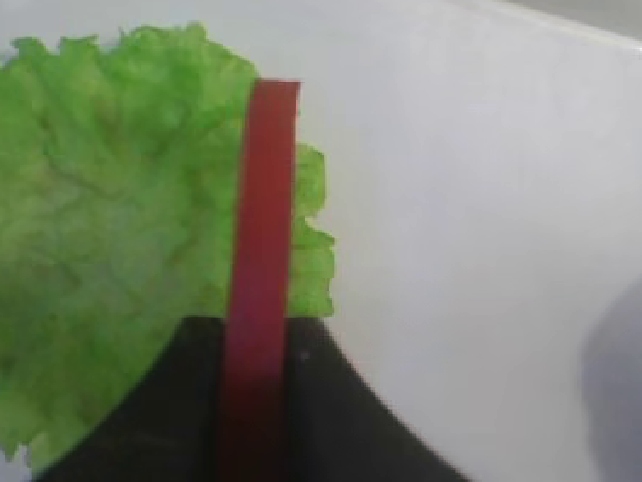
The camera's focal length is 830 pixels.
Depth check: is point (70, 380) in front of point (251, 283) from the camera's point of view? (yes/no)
no
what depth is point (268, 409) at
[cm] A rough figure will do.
11 centimeters
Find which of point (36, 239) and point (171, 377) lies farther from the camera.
point (36, 239)
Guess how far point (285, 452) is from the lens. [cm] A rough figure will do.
11 centimeters
